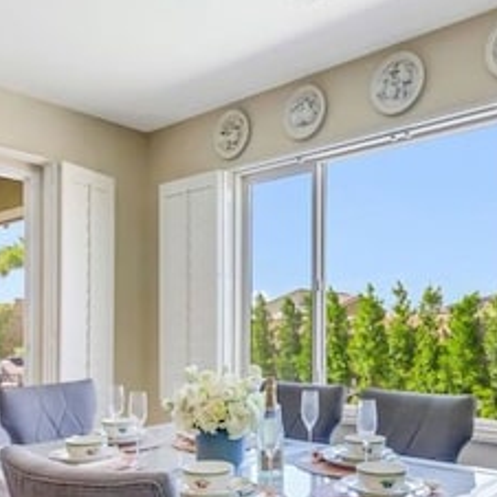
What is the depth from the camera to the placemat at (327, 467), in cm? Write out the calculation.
Edges: (303, 453), (349, 474)
True size across the view: about 16.9 cm
Size in the image = sqrt((349 - 303)^2 + (474 - 453)^2) = 51 px
Focal length: about 600 px
Distance from the camera = focal length * true size / size in the image = 600 * 16.9 / 51 = 198.8 cm
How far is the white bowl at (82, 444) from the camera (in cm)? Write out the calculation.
Edges: (64, 447), (106, 443)
True size across the view: about 13.9 cm
Size in the image = sqrt((106 - 64)^2 + (447 - 443)^2) = 42 px
Distance from the camera = focal length * true size / size in the image = 600 * 13.9 / 42 = 198.6 cm
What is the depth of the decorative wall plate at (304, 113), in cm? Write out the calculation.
Edges: (304, 84), (304, 141)
True size across the view: about 33.1 cm
Size in the image = 141 - 84 = 57 px
Distance from the camera = focal length * true size / size in the image = 600 * 33.1 / 57 = 348.4 cm
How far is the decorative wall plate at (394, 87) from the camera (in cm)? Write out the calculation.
Edges: (398, 51), (398, 116)
True size across the view: about 33.4 cm
Size in the image = 116 - 51 = 65 px
Distance from the camera = focal length * true size / size in the image = 600 * 33.4 / 65 = 308.3 cm
